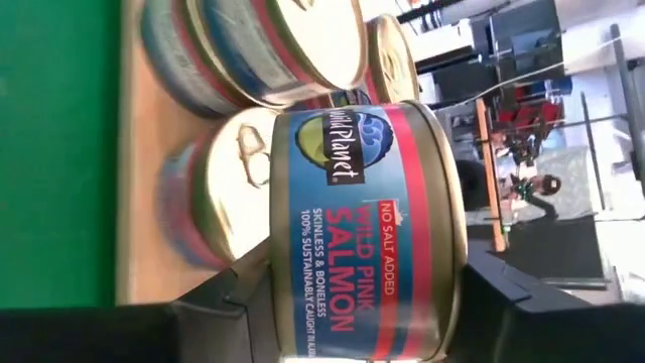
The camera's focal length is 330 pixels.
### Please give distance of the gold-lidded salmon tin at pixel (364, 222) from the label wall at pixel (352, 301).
0.8 in

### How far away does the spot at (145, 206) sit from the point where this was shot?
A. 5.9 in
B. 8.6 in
A

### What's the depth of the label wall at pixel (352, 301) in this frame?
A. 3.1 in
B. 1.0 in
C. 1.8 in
A

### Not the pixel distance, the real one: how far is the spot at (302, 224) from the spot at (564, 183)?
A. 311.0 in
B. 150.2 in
B

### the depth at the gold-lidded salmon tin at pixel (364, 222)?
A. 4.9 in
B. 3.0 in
B

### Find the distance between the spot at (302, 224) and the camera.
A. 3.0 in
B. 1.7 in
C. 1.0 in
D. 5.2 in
A

